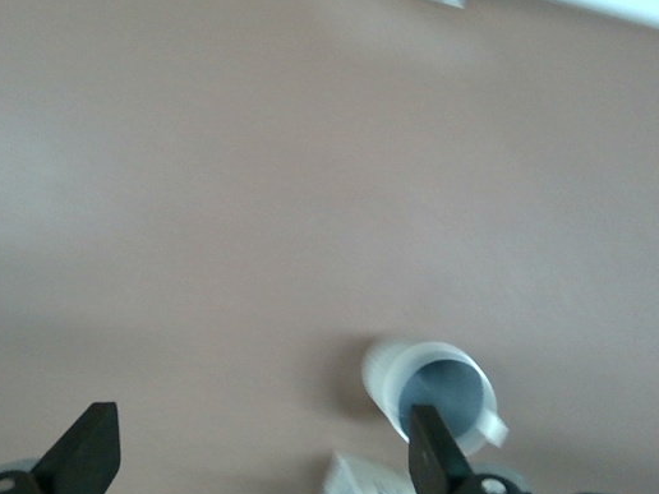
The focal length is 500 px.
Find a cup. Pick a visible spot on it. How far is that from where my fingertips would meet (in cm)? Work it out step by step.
Where the fingertips would meet: pixel (264, 436), depth: about 16.4 cm
Cup: pixel (406, 372), depth: about 38.5 cm
Ahead = object depth - fingertip depth = 38.5 - 16.4 = 22.1 cm
Right of the fingertips: about 9.7 cm
Down from the fingertips: about 3.3 cm
Straight-line distance = sqrt(ahead^2 + right^2 + down^2) = sqrt(22.1^2 + 9.7^2 + 3.3^2) = 24.4 cm
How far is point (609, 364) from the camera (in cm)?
48.6
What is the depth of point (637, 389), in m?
0.487
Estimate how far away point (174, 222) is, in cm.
45.9
